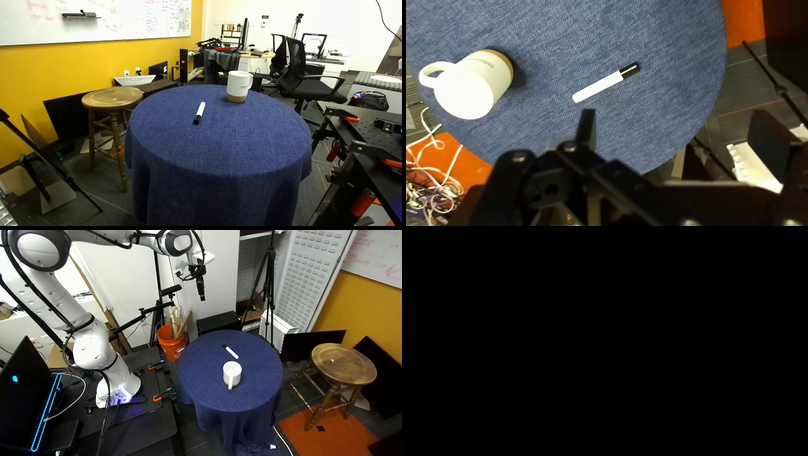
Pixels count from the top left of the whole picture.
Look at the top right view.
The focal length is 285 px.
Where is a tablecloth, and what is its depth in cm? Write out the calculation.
Pixel: (584, 16)
Opposite edges: (408, 59), (725, 59)
Size in pixels = 725 - 408 = 317 px
Real size ~ 59.2 cm
Distance = focal length * real size / size in pixels = 285 * 59.2 / 317 = 53.2 cm
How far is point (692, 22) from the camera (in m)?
0.50
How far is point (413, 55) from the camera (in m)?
0.53
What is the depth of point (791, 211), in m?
0.07
